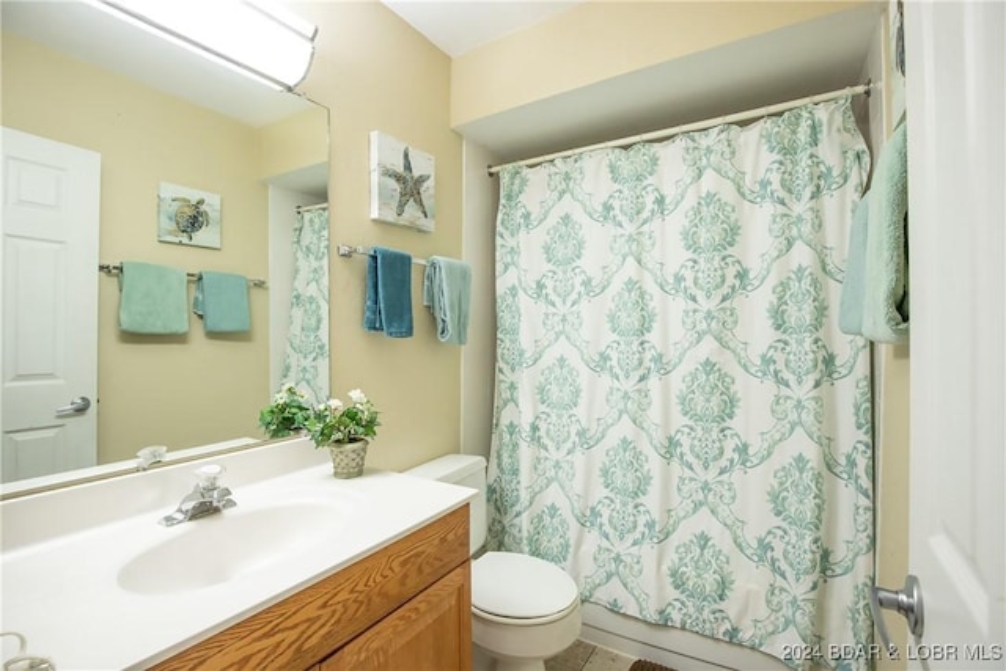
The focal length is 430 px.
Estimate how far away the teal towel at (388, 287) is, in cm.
145.7
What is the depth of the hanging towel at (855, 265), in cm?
110.1
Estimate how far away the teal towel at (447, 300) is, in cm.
167.5
